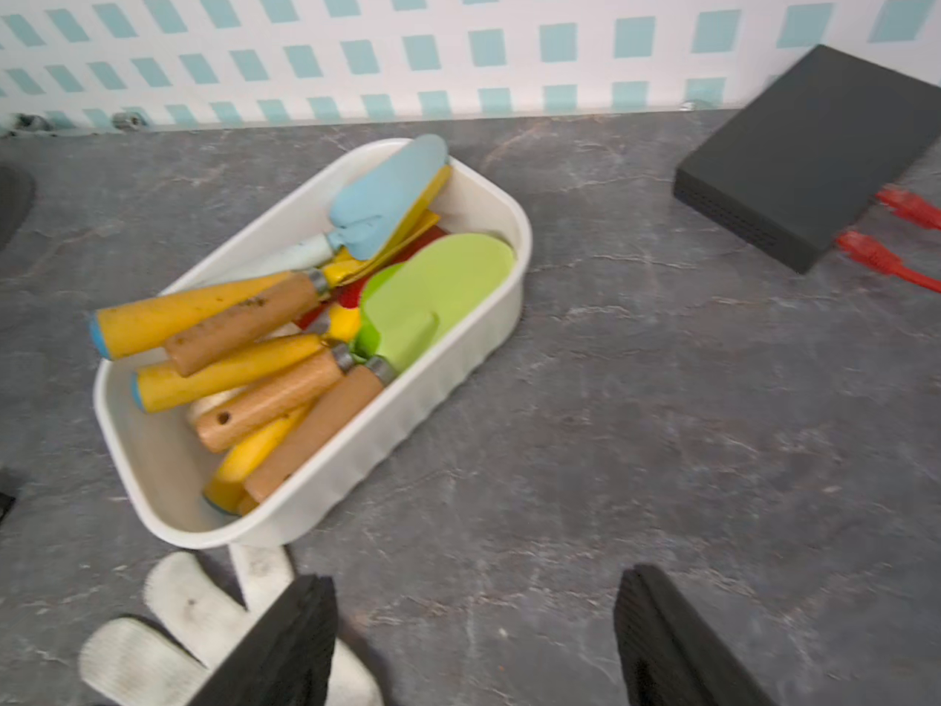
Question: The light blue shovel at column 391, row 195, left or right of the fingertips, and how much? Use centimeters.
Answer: Left 5.7 centimeters.

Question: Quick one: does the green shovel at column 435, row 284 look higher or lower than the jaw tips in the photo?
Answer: Higher.

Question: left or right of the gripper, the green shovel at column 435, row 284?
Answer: Left.

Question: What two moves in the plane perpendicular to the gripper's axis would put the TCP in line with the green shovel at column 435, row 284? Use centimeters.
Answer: Left 2.5 centimeters; down 2.1 centimeters.

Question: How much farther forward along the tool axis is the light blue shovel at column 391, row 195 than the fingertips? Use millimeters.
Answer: 263 millimeters.

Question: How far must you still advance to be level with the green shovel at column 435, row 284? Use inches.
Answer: 8.2 inches.

